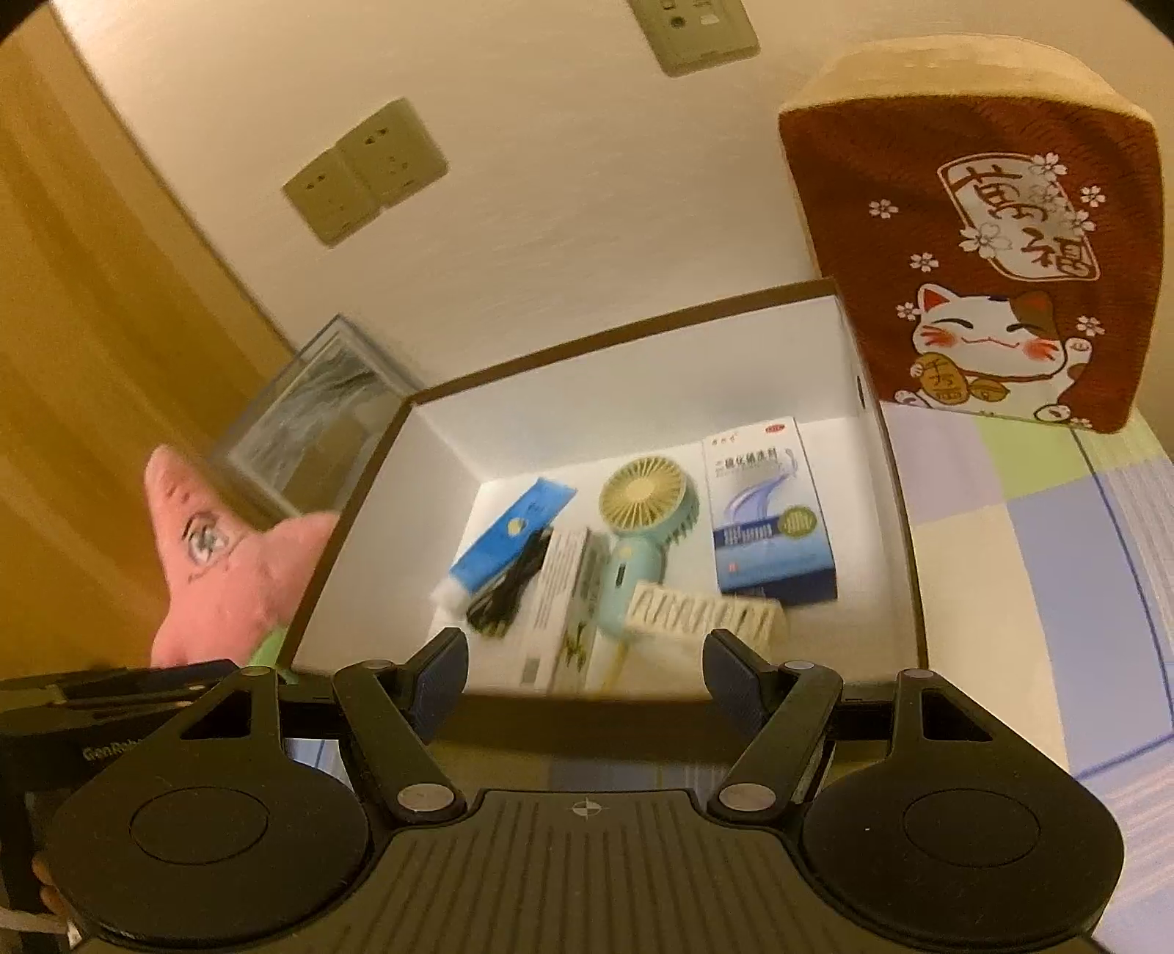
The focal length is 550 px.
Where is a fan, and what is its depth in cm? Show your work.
Pixel: (650, 498)
Edge pixels: (611, 530), (687, 476)
Span in pixels = √((687 - 611)² + (530 - 476)²) = 93 px
True span ≈ 6.1 cm
Distance from the camera = focal length × true span / span in pixels = 550 × 6.1 / 93 = 36.1 cm
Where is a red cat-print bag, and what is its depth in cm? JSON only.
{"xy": [980, 187], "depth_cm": 19.4}
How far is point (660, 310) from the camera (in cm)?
52.3
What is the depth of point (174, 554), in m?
0.374
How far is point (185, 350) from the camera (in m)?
0.447
